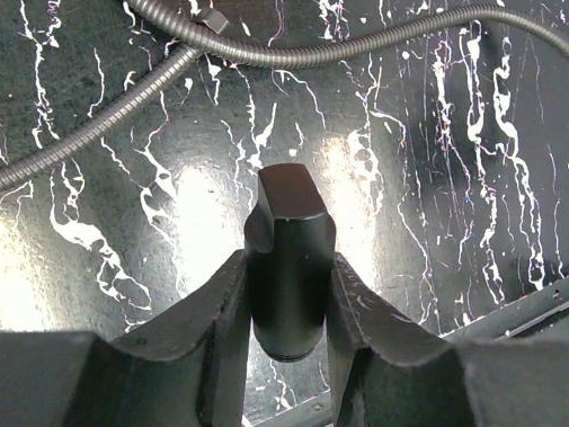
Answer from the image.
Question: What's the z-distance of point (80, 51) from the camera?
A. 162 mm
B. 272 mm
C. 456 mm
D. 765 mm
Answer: B

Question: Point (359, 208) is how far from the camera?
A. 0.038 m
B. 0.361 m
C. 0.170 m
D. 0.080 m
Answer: B

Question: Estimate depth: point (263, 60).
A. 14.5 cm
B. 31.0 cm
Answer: B

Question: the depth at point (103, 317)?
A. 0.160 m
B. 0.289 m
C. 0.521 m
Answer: B

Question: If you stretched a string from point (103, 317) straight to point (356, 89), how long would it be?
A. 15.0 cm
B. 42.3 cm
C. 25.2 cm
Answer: C

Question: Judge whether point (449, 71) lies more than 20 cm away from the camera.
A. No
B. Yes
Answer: B

